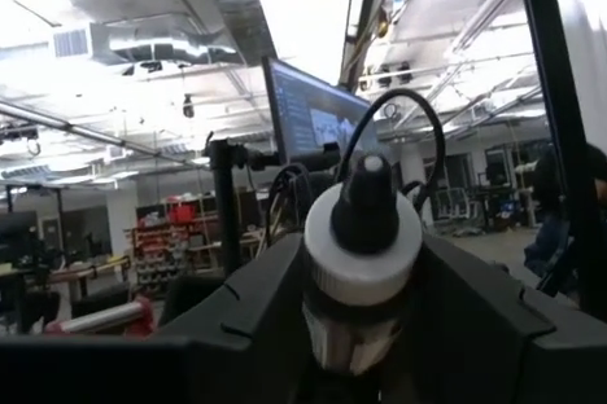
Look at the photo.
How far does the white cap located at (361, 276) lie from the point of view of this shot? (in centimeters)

About 9.6 cm

